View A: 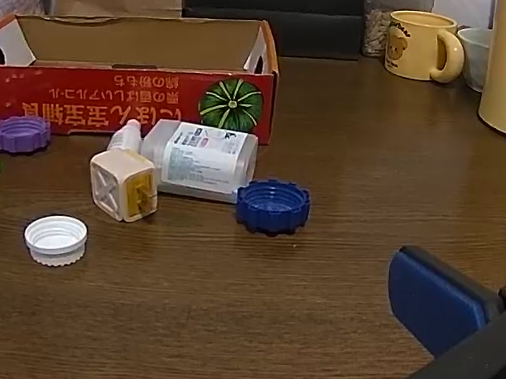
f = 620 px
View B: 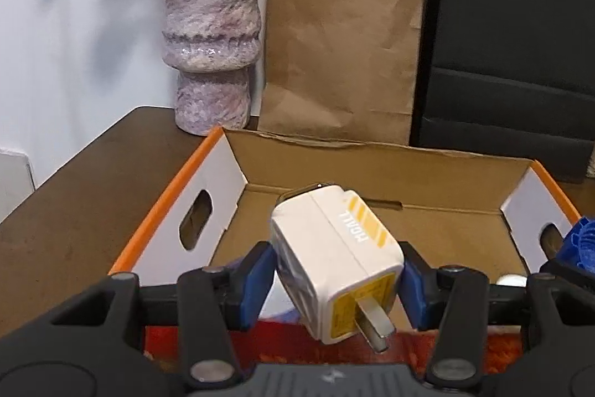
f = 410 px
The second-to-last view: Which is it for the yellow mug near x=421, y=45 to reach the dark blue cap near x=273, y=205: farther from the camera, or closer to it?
closer

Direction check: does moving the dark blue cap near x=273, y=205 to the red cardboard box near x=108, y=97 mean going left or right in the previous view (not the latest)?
left

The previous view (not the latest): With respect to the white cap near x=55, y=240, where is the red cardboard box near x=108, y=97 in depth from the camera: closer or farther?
farther

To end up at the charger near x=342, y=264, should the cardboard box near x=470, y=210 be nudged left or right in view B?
left

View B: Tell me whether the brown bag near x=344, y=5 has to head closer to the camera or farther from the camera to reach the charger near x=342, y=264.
closer

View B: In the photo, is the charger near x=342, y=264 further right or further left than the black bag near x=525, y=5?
left

